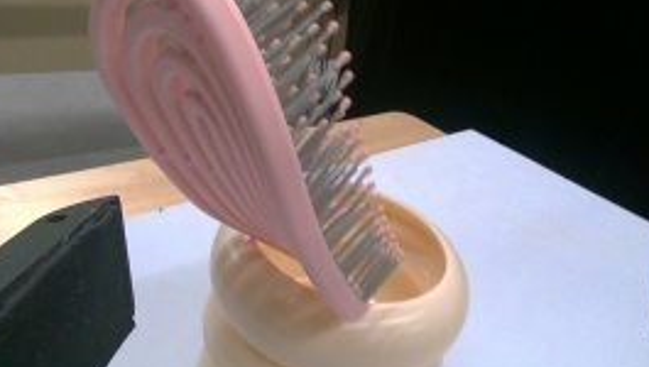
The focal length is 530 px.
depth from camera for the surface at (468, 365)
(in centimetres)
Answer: 29.6 cm
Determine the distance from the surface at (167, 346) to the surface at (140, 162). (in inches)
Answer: 8.9 in
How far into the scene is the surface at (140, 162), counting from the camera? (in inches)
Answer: 18.0 in
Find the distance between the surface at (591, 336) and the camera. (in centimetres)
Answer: 33.9 cm
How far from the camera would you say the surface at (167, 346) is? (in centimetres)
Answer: 26.9 cm
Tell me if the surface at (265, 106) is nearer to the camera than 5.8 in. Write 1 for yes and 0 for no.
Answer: 1
